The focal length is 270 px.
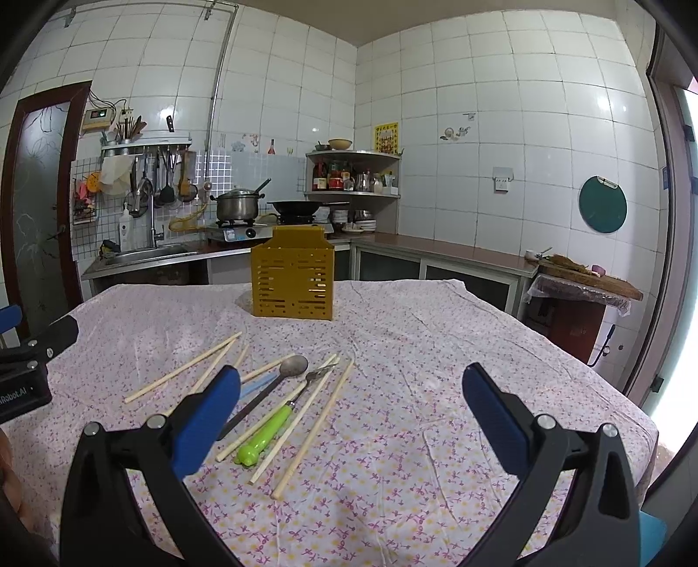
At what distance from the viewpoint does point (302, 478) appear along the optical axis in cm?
17.2

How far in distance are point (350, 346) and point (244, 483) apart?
26.0cm

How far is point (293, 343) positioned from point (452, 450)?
0.270 m

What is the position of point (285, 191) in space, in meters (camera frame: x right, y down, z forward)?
(-0.487, -0.715, 1.890)

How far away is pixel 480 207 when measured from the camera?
1.575 meters

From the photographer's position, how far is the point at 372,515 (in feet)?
0.465

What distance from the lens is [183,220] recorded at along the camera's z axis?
1.366 meters

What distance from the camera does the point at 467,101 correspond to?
1.424 m

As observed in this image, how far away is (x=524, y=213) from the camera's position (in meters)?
1.369

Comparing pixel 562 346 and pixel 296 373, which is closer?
pixel 296 373

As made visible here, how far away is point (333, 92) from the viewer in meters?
1.911

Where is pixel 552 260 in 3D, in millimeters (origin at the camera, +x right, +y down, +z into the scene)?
(1079, -139, 1132)

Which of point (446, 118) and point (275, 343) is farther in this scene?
point (446, 118)

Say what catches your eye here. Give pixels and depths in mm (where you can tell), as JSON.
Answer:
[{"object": "yellow slotted utensil holder", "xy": [293, 282], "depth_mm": 468}, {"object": "green-handled fork", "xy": [267, 434], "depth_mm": 207}, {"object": "metal spoon", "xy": [293, 367], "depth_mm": 321}, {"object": "side table", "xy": [584, 284]}, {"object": "pink flowered cloth", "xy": [436, 349], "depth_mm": 381}]

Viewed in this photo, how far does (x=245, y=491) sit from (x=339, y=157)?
2113 millimetres

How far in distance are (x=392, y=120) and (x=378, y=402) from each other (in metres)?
2.224

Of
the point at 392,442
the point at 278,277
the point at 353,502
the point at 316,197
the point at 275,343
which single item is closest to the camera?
the point at 353,502

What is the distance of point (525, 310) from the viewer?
1.058 metres
